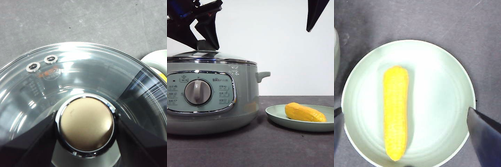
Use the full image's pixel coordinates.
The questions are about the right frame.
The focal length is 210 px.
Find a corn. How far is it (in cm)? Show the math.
Position in the image: (396, 112)
Endpoints: (396, 66), (396, 161)
Apparent size = 161 − 66 = 95 px
Actual size ≈ 13.6 cm
Distance from the camera = focal length × actual size ÷ apparent size = 210 × 13.6 ÷ 95 = 30.1 cm
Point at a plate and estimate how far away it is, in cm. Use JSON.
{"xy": [448, 92], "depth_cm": 33.9}
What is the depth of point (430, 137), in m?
0.32
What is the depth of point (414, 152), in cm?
31.4
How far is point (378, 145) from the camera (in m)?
0.32
